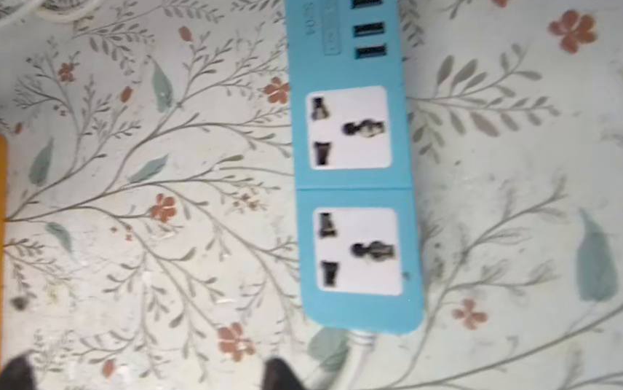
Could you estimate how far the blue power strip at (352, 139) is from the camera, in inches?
That's 9.5 in.
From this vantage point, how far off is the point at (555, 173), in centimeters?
Somewhere near 26.0 cm.
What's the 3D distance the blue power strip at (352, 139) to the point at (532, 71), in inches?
They're about 3.4 in apart.
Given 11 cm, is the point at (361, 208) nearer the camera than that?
No.
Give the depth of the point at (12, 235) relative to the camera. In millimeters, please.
294 mm from the camera.
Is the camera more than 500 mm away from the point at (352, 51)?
No.
